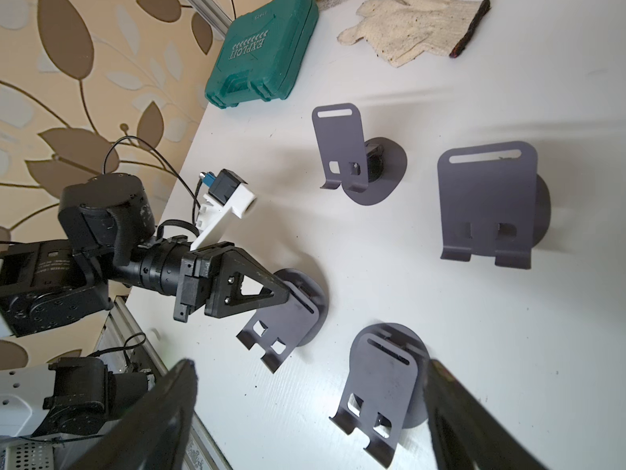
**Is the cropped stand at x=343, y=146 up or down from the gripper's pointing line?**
The gripper should go up.

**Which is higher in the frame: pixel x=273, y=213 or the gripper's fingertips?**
Pixel x=273, y=213 is higher in the frame.

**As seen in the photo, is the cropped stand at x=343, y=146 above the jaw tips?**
Yes.

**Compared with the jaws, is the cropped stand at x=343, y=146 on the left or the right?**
From what I can see, right.

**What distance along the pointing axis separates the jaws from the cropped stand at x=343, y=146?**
22.0 cm in the pointing direction.

